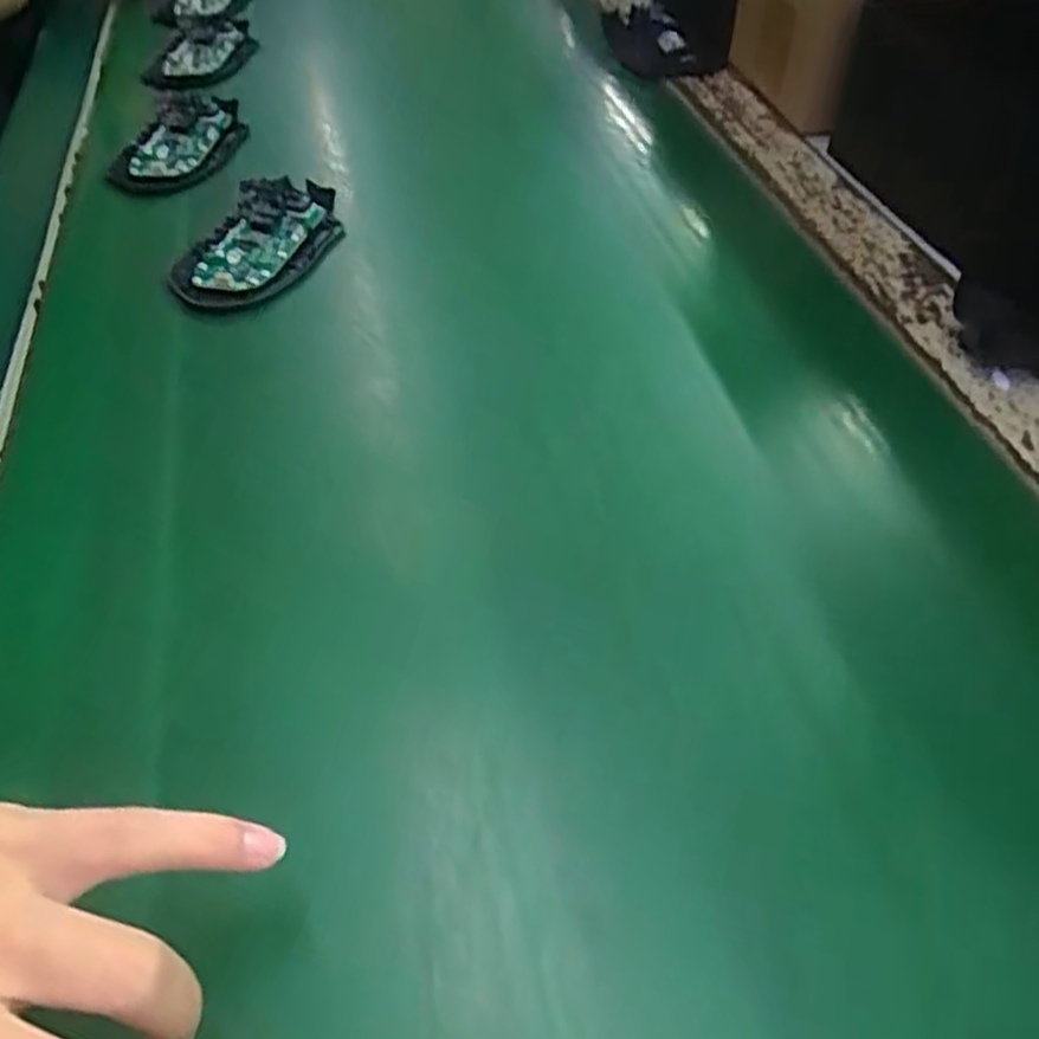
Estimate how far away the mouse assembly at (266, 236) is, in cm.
48.7
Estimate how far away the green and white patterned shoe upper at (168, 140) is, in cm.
59.3
